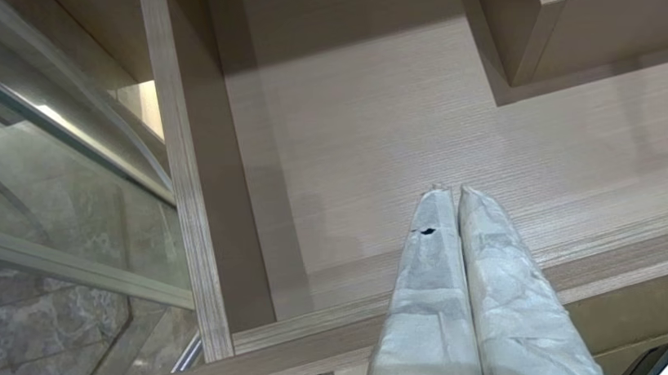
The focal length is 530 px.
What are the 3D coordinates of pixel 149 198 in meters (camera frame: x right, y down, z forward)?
(-0.185, 0.013, 0.567)

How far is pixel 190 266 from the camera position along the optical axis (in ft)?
1.025

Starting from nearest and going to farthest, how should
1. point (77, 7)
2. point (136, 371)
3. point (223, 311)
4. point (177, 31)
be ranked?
point (223, 311) < point (177, 31) < point (77, 7) < point (136, 371)

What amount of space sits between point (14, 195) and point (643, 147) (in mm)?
458

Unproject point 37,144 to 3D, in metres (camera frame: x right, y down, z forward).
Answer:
(-0.209, -0.029, 0.412)

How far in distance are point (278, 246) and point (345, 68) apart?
15.9cm

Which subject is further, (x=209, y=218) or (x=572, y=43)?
(x=572, y=43)

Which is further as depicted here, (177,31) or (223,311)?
(177,31)

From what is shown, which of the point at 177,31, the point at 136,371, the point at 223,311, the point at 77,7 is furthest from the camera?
the point at 136,371

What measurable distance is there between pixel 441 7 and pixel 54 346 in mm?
549

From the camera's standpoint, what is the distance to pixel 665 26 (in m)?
0.393

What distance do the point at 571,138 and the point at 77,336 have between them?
0.564 meters

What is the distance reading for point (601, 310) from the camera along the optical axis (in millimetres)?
573

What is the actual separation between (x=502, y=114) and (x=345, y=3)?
166mm

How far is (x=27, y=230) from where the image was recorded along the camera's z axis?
0.360 metres

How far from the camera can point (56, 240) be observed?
0.385m

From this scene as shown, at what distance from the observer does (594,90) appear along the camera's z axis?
0.426 metres

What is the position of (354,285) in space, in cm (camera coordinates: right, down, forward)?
(1.6, 7.5, 40.0)

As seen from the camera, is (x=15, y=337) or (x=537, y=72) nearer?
(x=537, y=72)

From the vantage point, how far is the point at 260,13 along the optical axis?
477mm

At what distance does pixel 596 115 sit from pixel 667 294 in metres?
0.291

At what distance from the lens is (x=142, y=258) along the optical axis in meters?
0.494

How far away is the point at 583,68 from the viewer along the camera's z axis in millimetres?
427
